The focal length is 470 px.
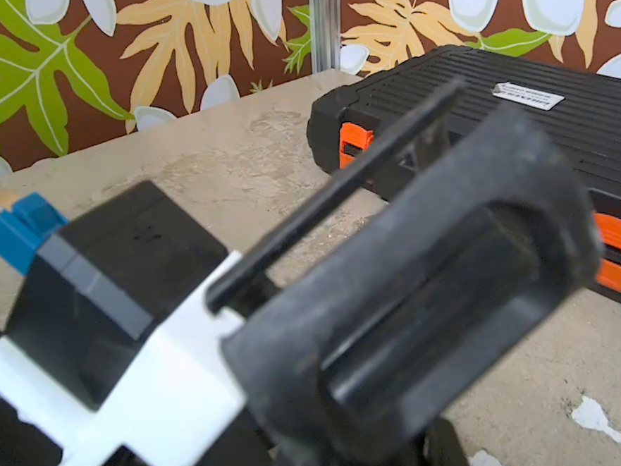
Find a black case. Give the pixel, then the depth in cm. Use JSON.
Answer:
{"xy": [598, 139], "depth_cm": 36.3}

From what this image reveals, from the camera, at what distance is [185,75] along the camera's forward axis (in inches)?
27.01

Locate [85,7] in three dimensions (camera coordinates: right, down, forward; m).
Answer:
(-0.263, -0.251, 0.569)

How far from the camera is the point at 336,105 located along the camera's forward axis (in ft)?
1.477

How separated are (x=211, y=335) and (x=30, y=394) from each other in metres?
0.039

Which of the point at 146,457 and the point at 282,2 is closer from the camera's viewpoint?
the point at 146,457

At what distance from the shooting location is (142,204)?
0.104 meters

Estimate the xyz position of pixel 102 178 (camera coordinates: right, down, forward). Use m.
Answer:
(-0.218, -0.058, 0.527)

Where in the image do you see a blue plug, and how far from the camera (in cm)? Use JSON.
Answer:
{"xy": [25, 223], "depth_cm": 10.5}

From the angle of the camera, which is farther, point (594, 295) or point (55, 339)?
point (594, 295)

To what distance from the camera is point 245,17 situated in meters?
0.710

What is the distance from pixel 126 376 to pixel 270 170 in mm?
433

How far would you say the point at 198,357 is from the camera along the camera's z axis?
0.088m

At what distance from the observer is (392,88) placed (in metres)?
0.476

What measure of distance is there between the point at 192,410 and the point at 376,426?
40mm

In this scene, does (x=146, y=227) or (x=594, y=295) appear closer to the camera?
(x=146, y=227)

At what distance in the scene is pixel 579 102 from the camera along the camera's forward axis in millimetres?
429

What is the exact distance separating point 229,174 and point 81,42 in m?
0.255

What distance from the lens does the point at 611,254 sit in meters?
0.304
